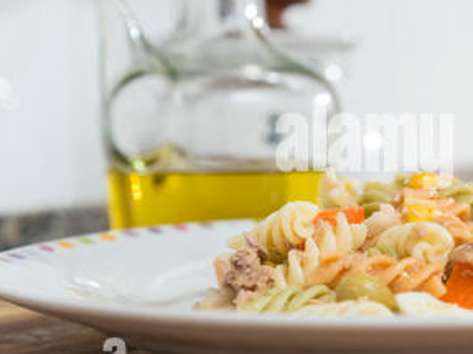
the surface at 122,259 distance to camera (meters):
0.523
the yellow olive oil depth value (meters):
0.683
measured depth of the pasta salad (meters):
0.446
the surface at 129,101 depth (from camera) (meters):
0.699
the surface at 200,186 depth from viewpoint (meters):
0.684
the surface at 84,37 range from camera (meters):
0.860
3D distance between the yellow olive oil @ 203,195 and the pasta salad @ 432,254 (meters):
0.256
